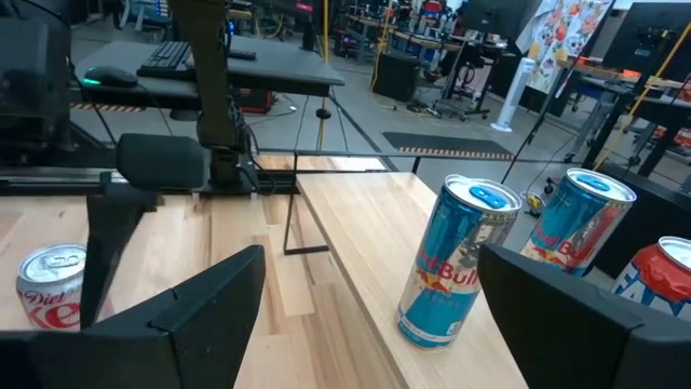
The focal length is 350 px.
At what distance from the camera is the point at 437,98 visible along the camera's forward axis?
15.629 feet

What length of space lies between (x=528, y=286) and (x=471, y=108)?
5.031 metres

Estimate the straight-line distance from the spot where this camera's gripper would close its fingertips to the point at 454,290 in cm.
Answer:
16.2

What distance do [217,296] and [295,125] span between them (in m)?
3.291

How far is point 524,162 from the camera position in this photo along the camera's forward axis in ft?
11.564

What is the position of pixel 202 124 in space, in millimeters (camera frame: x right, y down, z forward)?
(-234, -121, 585)

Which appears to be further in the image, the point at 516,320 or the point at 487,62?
the point at 487,62

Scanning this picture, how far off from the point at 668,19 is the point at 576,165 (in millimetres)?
1686

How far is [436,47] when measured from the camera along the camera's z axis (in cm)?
455.7

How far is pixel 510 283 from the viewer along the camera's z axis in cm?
9.0

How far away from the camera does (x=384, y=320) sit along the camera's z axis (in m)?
0.302

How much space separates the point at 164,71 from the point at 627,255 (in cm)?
245.5

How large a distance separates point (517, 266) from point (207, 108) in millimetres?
564

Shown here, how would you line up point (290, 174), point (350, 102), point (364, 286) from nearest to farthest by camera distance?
point (364, 286) < point (290, 174) < point (350, 102)

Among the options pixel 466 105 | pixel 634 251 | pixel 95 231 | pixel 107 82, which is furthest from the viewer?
pixel 466 105

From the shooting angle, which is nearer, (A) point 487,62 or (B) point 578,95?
(A) point 487,62

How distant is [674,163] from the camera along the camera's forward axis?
3645 mm

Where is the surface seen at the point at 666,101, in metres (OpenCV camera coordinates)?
(2.020, -0.597, 2.167)

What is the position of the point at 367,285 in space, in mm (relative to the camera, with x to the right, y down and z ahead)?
(24, 84, 333)

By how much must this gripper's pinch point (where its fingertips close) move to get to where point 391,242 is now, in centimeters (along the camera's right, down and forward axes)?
(4.5, 3.3, 29.0)

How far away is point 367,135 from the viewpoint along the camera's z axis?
3.417m

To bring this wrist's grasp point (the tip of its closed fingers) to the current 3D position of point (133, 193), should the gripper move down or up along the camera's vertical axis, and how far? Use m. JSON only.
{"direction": "up", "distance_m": 0.020}

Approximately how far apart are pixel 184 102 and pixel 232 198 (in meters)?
0.466

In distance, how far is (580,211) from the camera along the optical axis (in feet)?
0.933

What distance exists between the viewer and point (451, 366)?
27.2 centimetres

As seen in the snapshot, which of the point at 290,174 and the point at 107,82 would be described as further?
the point at 107,82

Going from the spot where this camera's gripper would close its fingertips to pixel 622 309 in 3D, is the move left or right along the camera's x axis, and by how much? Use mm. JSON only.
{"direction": "right", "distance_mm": 42}
